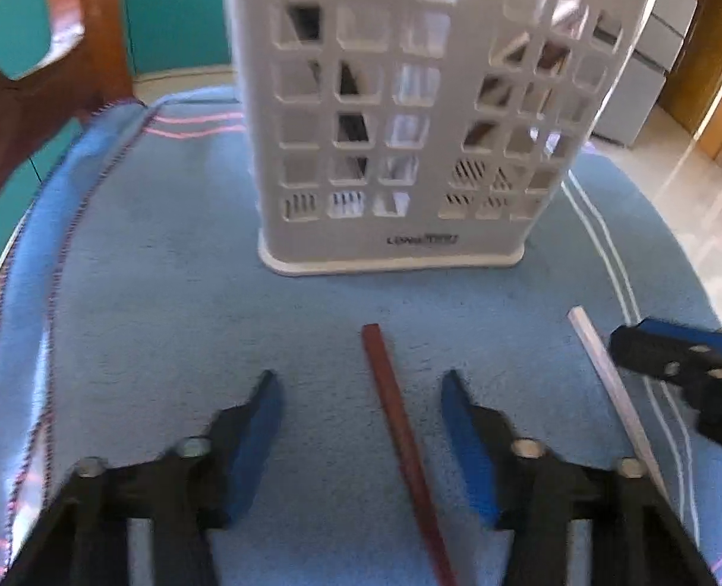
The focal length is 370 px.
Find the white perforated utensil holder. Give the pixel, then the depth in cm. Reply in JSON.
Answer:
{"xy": [405, 238], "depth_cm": 13.4}

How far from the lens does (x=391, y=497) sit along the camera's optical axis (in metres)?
0.10

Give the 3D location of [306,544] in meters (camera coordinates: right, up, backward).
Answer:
(-0.015, -0.070, -0.084)

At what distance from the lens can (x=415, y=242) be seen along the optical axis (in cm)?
13.7

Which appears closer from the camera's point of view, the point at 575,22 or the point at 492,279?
the point at 575,22

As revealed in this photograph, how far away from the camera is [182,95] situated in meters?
0.19

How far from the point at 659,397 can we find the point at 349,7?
0.19 meters

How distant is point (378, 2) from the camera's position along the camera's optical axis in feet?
0.21

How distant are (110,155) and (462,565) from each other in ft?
0.75

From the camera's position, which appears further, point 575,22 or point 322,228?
point 322,228

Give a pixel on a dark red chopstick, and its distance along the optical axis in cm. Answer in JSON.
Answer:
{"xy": [411, 462], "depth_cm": 10.1}

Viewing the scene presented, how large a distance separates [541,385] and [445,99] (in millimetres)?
103

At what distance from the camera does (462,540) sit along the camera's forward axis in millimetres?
88

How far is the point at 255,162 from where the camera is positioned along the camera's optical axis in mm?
102

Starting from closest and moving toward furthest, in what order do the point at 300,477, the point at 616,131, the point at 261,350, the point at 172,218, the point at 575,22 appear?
the point at 575,22 < the point at 300,477 < the point at 261,350 < the point at 172,218 < the point at 616,131

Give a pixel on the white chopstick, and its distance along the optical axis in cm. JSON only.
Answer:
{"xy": [612, 385], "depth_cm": 12.1}

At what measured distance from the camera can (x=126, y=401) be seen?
9.7 centimetres

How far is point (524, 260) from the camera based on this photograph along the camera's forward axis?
157 millimetres

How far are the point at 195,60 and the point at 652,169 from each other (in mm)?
2156

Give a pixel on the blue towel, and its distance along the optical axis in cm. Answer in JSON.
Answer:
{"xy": [167, 292], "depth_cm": 12.3}

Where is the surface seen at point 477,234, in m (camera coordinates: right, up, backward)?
(0.045, 0.023, -0.137)
